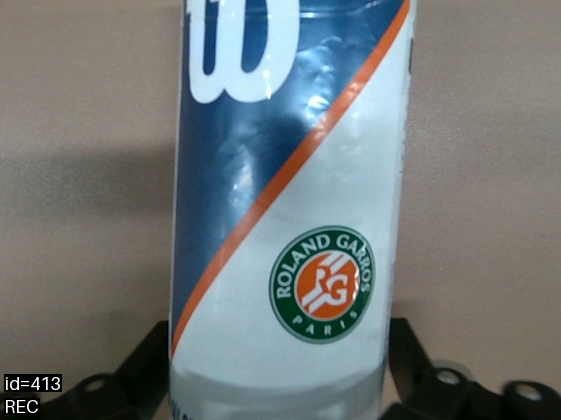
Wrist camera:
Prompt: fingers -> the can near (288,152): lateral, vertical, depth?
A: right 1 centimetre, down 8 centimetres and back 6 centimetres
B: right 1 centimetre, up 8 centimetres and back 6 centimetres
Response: B

